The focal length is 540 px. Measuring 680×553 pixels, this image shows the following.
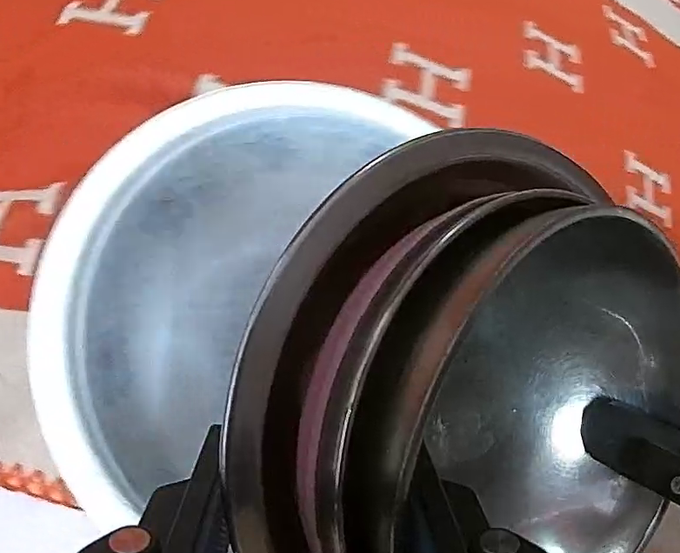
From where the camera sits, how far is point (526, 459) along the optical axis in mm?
142

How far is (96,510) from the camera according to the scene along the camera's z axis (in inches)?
6.67

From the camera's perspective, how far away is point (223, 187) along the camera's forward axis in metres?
0.215

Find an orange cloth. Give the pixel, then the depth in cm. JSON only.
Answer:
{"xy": [221, 5], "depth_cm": 25.2}

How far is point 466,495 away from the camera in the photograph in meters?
0.090

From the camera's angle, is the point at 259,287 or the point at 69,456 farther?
the point at 259,287

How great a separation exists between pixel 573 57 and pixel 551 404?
28.6 cm

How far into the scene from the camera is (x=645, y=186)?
1.047 ft

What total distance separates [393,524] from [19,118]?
0.750 ft

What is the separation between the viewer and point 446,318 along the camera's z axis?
0.091m

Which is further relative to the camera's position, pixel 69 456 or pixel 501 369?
pixel 69 456

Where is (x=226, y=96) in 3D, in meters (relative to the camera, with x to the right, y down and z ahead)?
(-0.048, -0.079, 0.220)

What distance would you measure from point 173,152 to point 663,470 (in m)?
0.206

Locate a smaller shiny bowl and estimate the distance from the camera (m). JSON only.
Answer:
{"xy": [570, 324], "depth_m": 0.140}

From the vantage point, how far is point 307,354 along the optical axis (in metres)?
0.102

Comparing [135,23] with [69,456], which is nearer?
[69,456]

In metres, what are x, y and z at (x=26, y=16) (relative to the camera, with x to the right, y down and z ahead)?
(-0.158, -0.138, 0.218)

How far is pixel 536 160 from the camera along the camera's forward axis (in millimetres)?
136

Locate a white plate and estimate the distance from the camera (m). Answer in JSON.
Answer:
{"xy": [67, 273], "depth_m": 0.182}

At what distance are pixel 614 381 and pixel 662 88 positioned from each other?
1.118 ft
